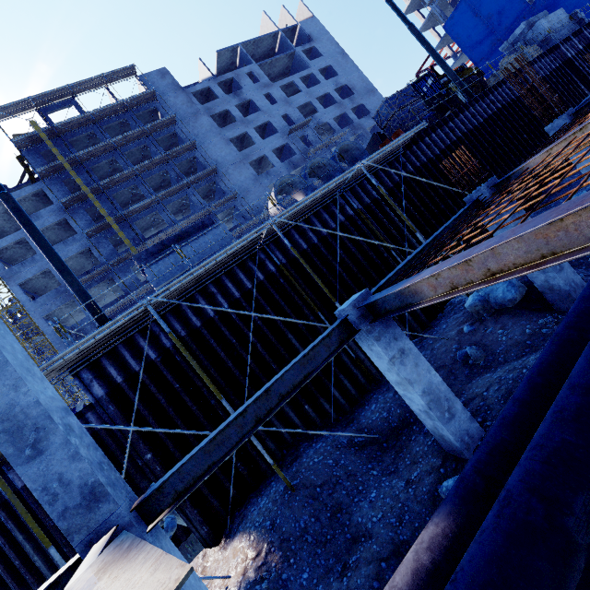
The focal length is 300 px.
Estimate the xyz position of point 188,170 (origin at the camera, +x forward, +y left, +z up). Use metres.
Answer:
(39.06, 14.10, 16.54)

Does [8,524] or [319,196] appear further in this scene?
[8,524]

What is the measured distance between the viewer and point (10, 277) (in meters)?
28.2

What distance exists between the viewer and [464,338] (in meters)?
8.66

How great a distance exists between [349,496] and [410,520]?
1426 mm

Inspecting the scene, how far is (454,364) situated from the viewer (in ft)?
26.6

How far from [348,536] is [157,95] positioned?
4730cm

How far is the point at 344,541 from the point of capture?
19.0ft

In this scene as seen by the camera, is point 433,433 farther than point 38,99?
No

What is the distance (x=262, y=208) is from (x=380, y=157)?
27.3m

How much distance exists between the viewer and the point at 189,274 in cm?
784

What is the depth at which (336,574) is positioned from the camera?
210 inches

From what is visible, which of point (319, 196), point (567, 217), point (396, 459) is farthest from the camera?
point (319, 196)

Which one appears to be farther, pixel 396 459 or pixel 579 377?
pixel 396 459

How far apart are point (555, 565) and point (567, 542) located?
0.73 ft

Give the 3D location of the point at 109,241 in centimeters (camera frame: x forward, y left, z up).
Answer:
(3144, 1980, 565)

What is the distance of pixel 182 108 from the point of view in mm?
37844

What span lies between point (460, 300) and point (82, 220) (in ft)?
118

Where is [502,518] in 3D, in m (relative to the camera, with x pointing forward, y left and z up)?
(2.74, -1.93, -2.08)

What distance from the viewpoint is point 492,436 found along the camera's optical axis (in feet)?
14.6

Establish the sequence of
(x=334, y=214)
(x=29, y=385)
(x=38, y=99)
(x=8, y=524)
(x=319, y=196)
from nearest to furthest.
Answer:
(x=29, y=385) → (x=319, y=196) → (x=334, y=214) → (x=8, y=524) → (x=38, y=99)

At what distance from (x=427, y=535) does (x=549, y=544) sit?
5.82 feet

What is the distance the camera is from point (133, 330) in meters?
8.40
